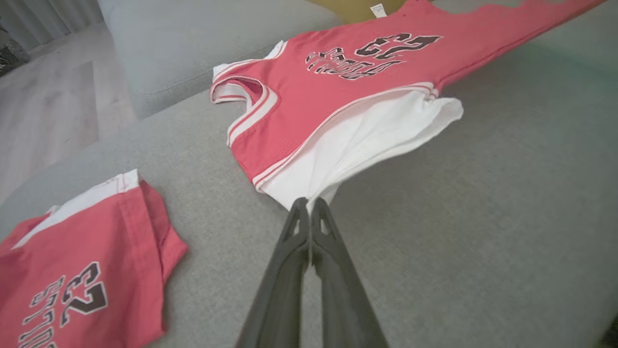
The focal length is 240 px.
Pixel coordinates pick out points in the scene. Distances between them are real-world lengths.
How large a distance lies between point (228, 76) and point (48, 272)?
28.2 centimetres

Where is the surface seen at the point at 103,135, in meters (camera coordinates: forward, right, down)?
(1.000, -0.903, -0.213)

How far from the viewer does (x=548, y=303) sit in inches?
6.04

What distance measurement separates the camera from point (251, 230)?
0.627 feet

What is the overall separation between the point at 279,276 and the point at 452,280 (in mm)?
149

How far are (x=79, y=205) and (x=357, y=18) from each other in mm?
718

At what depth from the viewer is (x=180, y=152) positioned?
0.860 ft

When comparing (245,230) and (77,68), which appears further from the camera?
(77,68)

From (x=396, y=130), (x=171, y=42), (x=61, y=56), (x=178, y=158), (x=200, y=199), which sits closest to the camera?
(x=396, y=130)

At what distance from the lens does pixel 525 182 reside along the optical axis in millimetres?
195

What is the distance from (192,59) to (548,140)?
600mm

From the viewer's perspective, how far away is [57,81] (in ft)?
4.890

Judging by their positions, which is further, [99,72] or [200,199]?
[99,72]

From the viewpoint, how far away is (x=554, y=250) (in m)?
0.169

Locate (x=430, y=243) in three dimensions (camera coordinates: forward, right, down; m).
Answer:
(0.174, 0.090, 0.044)

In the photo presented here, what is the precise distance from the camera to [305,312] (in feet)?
0.506

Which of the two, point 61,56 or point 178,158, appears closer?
point 178,158

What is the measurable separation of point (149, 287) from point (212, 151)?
142 mm

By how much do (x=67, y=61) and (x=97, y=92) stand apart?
948 millimetres

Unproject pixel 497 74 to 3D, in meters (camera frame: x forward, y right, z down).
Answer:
(0.274, 0.225, -0.132)

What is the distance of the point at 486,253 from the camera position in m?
0.169

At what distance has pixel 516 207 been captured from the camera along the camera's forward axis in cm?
18.5

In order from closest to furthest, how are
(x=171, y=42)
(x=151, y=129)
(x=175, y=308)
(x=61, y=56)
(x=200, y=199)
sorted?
(x=175, y=308), (x=200, y=199), (x=151, y=129), (x=171, y=42), (x=61, y=56)
